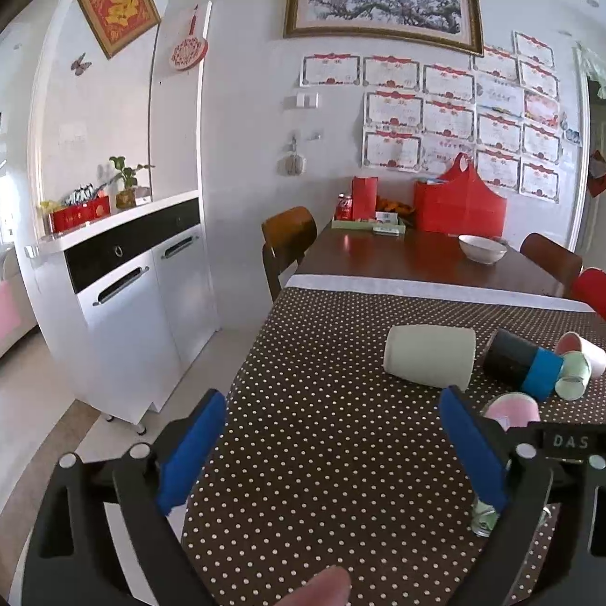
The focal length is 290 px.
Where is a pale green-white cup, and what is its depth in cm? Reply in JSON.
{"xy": [430, 356], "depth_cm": 32.2}
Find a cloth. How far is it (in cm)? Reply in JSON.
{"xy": [328, 420], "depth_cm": 30.7}
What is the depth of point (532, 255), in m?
1.092
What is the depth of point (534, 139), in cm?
102.9
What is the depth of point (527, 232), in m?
1.285
